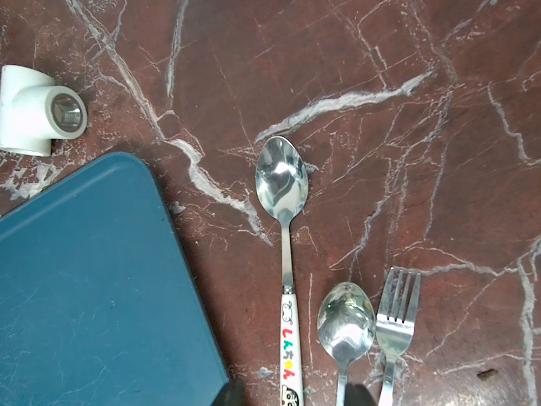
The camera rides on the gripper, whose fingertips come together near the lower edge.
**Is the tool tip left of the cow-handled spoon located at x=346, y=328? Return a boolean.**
true

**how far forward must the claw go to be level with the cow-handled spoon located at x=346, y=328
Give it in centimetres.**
Approx. 8.1 cm.

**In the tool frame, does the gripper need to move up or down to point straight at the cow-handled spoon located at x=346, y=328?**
In gripper coordinates, pointing straight at the cow-handled spoon located at x=346, y=328 requires the gripper to move down.

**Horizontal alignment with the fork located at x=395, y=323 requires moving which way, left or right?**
Pretty sure it's right.

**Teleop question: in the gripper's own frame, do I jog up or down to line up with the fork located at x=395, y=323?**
To aim directly at the fork located at x=395, y=323, the end effector must shift, in its own frame, down.

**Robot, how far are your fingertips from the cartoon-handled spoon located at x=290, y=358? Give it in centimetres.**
About 11.8 cm straight-line.

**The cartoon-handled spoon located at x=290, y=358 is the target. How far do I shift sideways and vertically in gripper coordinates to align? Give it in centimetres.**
It's 0.2 cm to the left and 8.1 cm down.

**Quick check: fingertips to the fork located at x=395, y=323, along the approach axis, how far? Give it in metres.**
The fork located at x=395, y=323 is 0.094 m ahead.

